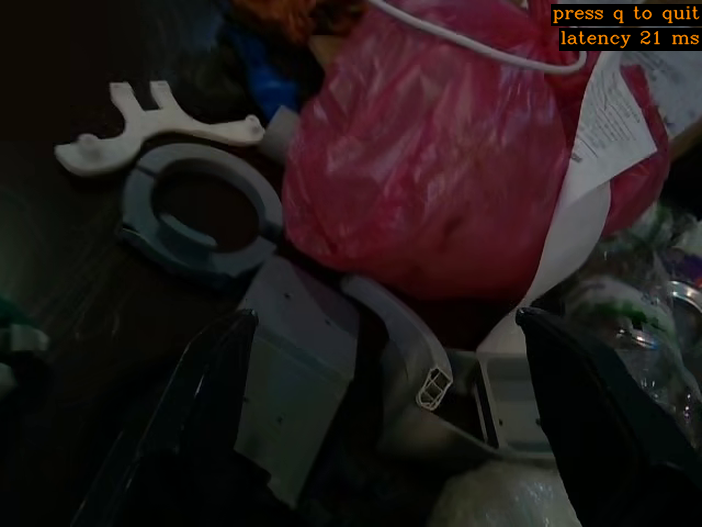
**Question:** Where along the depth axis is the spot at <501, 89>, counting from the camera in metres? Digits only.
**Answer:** 0.174

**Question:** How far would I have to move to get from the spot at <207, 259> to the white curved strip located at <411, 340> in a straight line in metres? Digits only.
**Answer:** 0.082

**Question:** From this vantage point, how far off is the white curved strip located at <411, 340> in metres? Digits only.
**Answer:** 0.166

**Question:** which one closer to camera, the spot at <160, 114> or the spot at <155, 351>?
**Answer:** spot at <155, 351>

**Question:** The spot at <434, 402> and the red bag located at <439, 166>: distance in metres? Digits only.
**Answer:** 0.082

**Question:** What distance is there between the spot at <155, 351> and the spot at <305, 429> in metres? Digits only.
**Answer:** 0.056

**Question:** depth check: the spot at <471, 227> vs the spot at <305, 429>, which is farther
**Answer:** spot at <471, 227>

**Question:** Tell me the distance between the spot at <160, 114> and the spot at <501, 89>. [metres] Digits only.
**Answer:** 0.151

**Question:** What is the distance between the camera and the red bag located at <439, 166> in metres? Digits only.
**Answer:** 0.161

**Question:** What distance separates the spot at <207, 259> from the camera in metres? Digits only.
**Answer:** 0.165

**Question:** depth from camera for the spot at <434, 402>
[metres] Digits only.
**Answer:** 0.145

